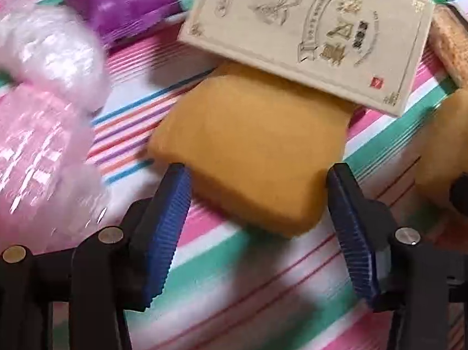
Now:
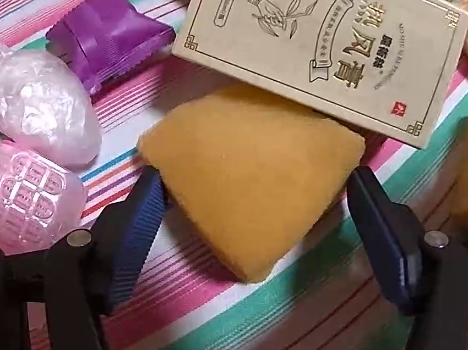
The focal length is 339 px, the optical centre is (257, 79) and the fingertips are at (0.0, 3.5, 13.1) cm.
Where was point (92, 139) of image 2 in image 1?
[103, 89]
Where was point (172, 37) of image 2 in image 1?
[178, 8]
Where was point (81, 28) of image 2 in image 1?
out of view
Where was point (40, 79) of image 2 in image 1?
[64, 30]
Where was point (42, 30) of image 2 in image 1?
out of view
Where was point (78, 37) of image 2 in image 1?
out of view
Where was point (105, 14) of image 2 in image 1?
out of view
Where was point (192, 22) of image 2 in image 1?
[197, 13]
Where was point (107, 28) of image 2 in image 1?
out of view
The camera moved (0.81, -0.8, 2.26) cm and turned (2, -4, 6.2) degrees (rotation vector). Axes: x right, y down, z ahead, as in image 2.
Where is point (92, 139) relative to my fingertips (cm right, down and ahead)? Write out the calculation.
Match in image 1: (103, 89)
Lens distortion: too large to triangulate
Estimated depth ≈ 11.9 cm
Right of the camera ≈ -6.4 cm
Down from the camera ≈ 2.3 cm
From the fingertips = (right, down, depth) - fingertips = (-6.4, 2.3, 11.9) - (0.0, 3.5, 13.1) = (-6.4, -1.2, -1.2) cm
Between the fingers? no
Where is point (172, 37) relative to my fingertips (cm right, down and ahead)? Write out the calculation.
Match in image 1: (178, 8)
Lens distortion: small
Corrected for the turn = (178, 8) rotated by (-2, 4, -6.2) degrees = (197, 29)
Parallax in x = 197 - 172 = 25 px
Pixels from centre = 197 - 257 = -60 px
Depth = (focal length * move right - pixels from centre * move ahead) / parallax = (339 * 0.81 - (-60) * 2.26) / 25 = (274.59 - (-135.6)) / 25 = 410.19 / 25 = 16.4 cm
Right of the camera ≈ -4.3 cm
Down from the camera ≈ -2.1 cm
From the fingertips = (right, down, depth) - fingertips = (-4.3, -2.1, 16.4) - (0.0, 3.5, 13.1) = (-4.3, -5.6, 3.3) cm
Between the fingers? no
